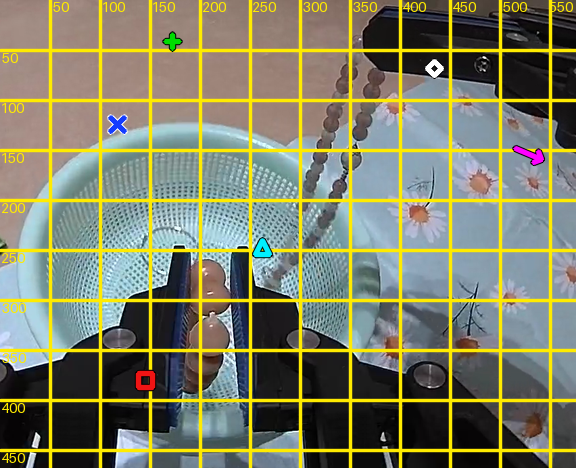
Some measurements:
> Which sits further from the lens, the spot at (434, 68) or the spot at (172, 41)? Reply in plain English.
Given the spot at (172, 41) and the spot at (434, 68), the farther one from the lens is the spot at (172, 41).
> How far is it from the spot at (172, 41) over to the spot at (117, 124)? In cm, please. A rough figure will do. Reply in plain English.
The real-world distance between the spot at (172, 41) and the spot at (117, 124) is approximately 17 cm.
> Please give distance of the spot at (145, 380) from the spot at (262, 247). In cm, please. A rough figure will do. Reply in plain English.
The 3D distance between the spot at (145, 380) and the spot at (262, 247) comes to 26 cm.
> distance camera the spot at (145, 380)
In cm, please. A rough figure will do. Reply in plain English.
From the viewpoint of this photo, the spot at (145, 380) is 7 cm away.
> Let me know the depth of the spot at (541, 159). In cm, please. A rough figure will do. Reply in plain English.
The spot at (541, 159) appears at a camera distance of 49 cm.
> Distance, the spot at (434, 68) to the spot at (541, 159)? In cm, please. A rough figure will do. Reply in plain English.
The actual distance between the spot at (434, 68) and the spot at (541, 159) is close to 49 cm.
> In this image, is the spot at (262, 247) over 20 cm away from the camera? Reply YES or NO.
YES
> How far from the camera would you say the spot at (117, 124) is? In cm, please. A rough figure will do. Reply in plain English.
The image puts the spot at (117, 124) at a depth of 37 cm.
